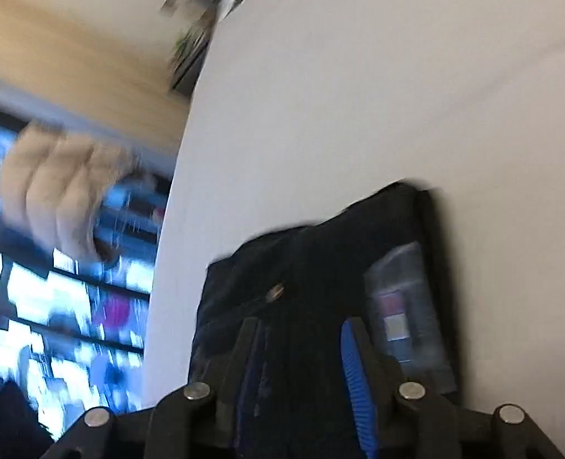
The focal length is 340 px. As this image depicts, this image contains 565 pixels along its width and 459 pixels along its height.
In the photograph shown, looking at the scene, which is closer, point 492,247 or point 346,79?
point 492,247

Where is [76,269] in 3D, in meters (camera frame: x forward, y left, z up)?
(1.387, 0.973, -0.179)

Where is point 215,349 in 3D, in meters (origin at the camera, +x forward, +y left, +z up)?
(0.271, 0.057, -0.101)

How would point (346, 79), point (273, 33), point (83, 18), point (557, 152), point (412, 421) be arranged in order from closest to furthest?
point (412, 421), point (557, 152), point (346, 79), point (273, 33), point (83, 18)

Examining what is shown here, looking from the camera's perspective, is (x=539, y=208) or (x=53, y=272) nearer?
(x=539, y=208)

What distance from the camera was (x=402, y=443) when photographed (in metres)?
0.061

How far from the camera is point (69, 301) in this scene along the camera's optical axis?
8.492 feet

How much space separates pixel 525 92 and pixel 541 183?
7.2cm

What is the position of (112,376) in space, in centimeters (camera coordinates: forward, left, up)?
(233.8, 139.9, -117.6)

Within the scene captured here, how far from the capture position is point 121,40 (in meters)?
1.882

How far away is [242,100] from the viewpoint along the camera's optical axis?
579 millimetres

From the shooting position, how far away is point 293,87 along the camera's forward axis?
0.439 m

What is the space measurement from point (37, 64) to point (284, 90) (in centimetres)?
179.2

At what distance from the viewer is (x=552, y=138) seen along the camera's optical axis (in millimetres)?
148

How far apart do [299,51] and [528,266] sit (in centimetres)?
45.6

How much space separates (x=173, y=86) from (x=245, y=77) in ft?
4.969

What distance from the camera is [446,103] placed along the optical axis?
22.3 cm

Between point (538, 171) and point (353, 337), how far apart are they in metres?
0.150

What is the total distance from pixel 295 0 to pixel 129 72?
1564 mm

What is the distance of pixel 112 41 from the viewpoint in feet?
5.930

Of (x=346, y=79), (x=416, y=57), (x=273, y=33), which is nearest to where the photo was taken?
(x=416, y=57)

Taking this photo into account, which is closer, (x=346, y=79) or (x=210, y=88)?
(x=346, y=79)

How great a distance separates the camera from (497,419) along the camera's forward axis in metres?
0.059
